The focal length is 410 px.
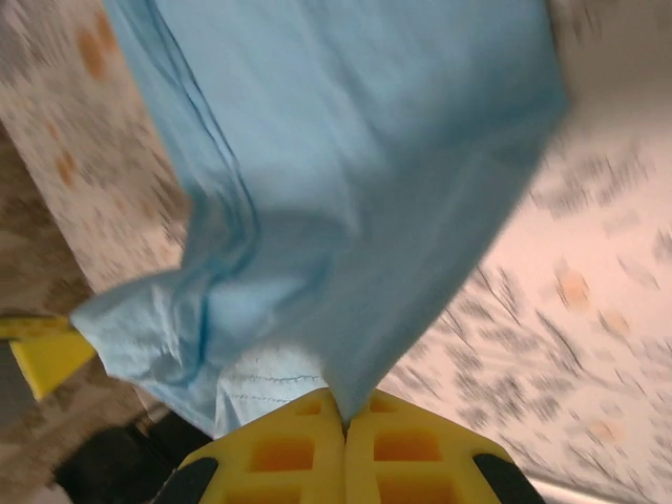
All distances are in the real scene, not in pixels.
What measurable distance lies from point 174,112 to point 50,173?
366 millimetres

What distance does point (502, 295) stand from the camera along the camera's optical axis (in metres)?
0.18

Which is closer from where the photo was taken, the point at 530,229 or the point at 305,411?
the point at 305,411

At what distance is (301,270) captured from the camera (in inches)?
8.45

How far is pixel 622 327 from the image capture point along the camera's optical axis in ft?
0.49

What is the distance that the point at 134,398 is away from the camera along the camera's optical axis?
28.43 inches

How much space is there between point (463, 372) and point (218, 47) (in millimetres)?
216

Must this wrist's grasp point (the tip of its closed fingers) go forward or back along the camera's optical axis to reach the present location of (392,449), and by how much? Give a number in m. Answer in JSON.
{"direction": "back", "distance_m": 0.022}

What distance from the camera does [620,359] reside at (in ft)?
0.51

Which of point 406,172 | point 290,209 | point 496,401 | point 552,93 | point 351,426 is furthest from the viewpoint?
point 290,209

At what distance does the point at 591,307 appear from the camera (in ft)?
0.51

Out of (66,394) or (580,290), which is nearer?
(580,290)

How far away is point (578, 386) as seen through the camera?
171mm

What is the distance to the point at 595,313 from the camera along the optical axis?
0.15 m

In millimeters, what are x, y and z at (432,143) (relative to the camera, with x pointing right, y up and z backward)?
(38, 44, -166)

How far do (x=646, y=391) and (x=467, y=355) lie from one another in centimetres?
7.2

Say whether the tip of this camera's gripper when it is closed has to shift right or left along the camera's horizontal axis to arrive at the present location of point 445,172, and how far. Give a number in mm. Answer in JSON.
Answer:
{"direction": "right", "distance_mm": 40}

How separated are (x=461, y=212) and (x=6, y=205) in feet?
2.42

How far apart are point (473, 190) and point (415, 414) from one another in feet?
0.31

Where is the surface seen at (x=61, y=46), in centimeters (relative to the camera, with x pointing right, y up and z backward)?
(-23.9, 17.6, -34.9)

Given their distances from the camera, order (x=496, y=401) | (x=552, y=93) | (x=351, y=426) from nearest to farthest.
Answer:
(x=351, y=426), (x=552, y=93), (x=496, y=401)

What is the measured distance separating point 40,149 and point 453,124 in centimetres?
54.5

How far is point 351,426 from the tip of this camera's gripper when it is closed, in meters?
0.02

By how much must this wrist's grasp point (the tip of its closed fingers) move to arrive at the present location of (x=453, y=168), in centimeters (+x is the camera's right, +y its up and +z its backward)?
(4.2, 6.7, -6.3)

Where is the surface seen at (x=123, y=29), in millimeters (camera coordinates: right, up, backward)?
(-141, 145, -264)

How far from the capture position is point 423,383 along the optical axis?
0.762 ft

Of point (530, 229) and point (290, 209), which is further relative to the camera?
point (290, 209)
